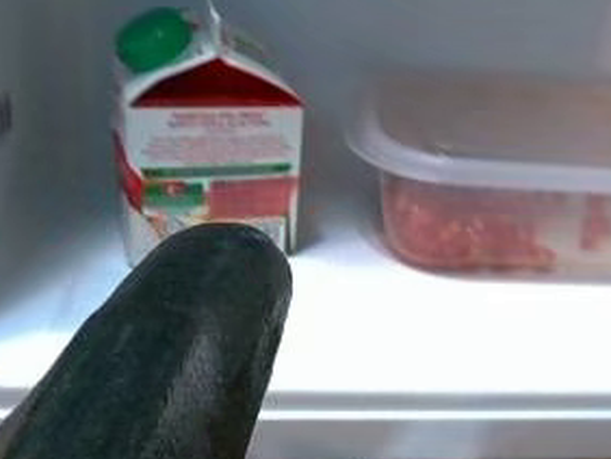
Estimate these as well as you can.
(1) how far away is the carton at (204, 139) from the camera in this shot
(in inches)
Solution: About 13.7 in
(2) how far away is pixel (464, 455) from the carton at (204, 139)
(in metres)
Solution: About 0.155 m
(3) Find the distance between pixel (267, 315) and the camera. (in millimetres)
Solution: About 91 mm
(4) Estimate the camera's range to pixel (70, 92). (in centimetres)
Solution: About 40.7 cm
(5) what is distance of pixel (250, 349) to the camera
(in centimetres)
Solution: About 8.6 cm
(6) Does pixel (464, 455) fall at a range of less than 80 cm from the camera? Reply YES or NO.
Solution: YES
